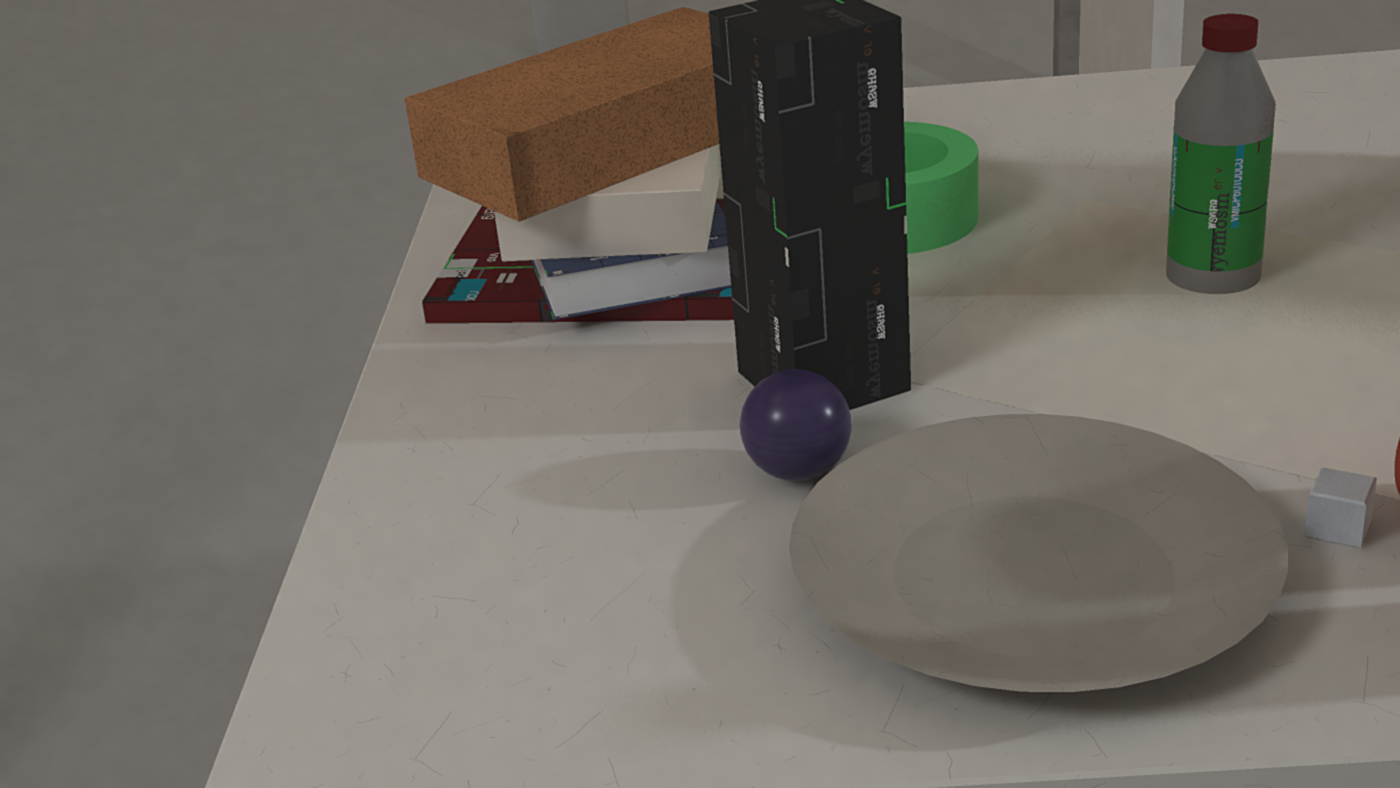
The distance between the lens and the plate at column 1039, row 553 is 78.9 cm.
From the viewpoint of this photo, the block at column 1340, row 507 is 77.3 cm away.
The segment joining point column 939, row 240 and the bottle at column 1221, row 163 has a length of 19.5 cm.
